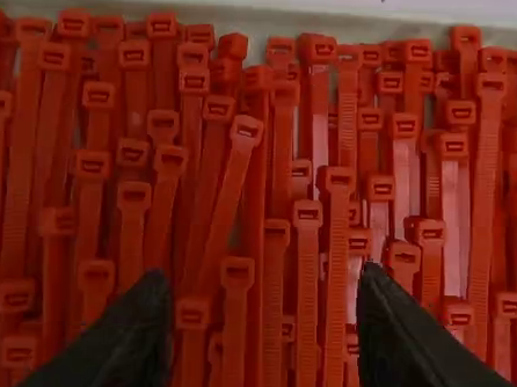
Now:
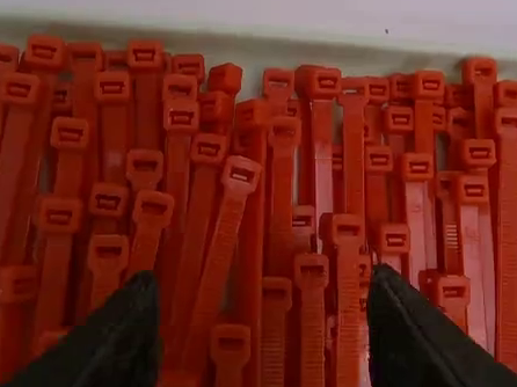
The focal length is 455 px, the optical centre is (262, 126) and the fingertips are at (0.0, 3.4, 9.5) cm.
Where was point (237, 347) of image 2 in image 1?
[242, 275]
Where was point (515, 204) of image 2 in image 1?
[491, 159]
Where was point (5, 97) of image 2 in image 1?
[42, 65]
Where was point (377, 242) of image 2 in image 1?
[366, 191]
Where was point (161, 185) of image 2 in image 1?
[177, 140]
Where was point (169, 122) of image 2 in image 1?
[184, 85]
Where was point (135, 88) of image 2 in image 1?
[153, 55]
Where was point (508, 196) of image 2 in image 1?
[485, 152]
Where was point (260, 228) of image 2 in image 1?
[263, 177]
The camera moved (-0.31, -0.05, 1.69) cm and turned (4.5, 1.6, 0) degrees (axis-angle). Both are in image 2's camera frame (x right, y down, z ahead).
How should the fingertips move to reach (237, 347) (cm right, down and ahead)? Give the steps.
Match in image 1: (242, 275)
Lens distortion: small
Corrected for the turn = (242, 275) rotated by (-4.5, -1.6, 0) degrees = (228, 316)
Shift in y = 316 − 347 = -31 px
Pixels from centre = 316 − 126 = 190 px
Depth = (focal length × move down − pixels from centre × move ahead) / shift = (455 × (-0.05) − 190 × 1.69) / (-31) = (-22.75 − 321.1) / (-31) = -343.85 / (-31) = 11.1 cm
Right of the camera = (x − centre x) × depth / focal length = (237 − 262) × 11.1 / 455 = -0.6 cm
Down from the camera = (y − centre y) × depth / focal length = (347 − 126) × 11.1 / 455 = 5.4 cm
Offset = (right, down, depth) − fingertips = (-0.6, 5.4, 11.1) − (0.0, 3.4, 9.5) = (-0.6, 2.0, 1.6) cm
Between the fingers? no
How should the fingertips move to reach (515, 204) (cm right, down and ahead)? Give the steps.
Match in image 1: (491, 159)
Lens distortion: small
Corrected for the turn = (491, 159) rotated by (-4.5, -1.6, 0) degrees = (477, 195)
Shift in x = 477 − 515 = -38 px
Pixels from centre = 477 − 262 = 215 px
Depth = (focal length × move right − pixels from centre × move ahead) / shift = (455 × (-0.31) − 215 × 1.69) / (-38) = (-141.05 − 363.35) / (-38) = -504.4 / (-38) = 13.3 cm
Right of the camera = (x − centre x) × depth / focal length = (515 − 262) × 13.3 / 455 = 7.4 cm
Down from the camera = (y − centre y) × depth / focal length = (204 − 126) × 13.3 / 455 = 2.3 cm
Offset = (right, down, depth) − fingertips = (7.4, 2.3, 13.3) − (0.0, 3.4, 9.5) = (7.4, -1.1, 3.8) cm
Between the fingers? no
